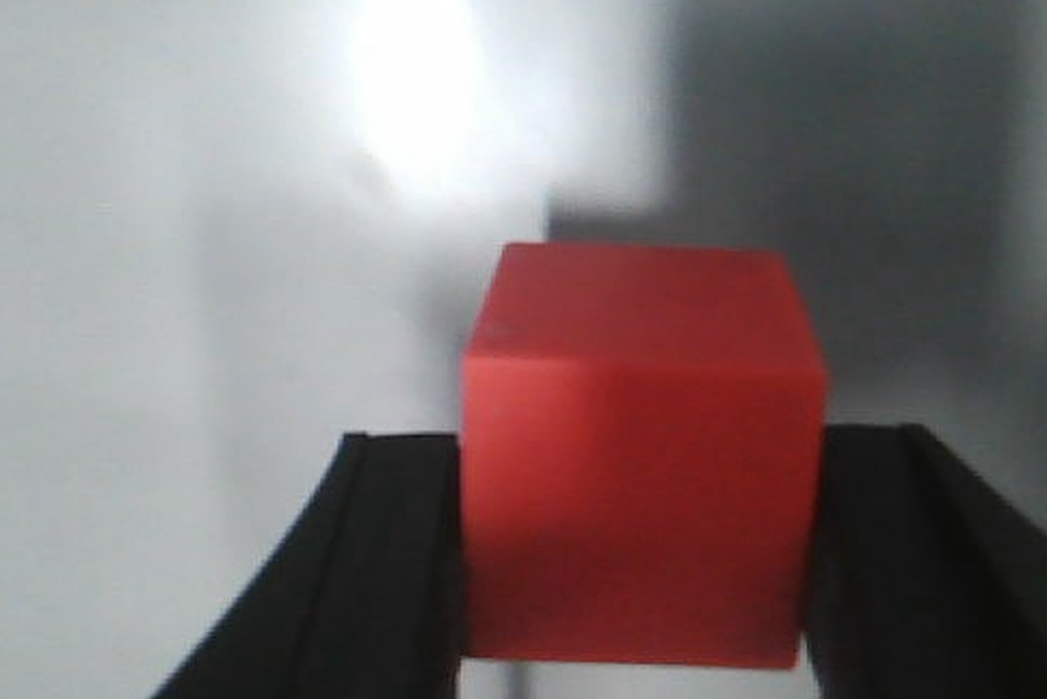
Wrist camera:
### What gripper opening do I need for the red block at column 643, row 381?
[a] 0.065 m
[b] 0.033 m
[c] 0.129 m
[b] 0.033 m

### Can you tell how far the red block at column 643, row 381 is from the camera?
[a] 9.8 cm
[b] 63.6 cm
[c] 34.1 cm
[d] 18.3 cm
[a] 9.8 cm

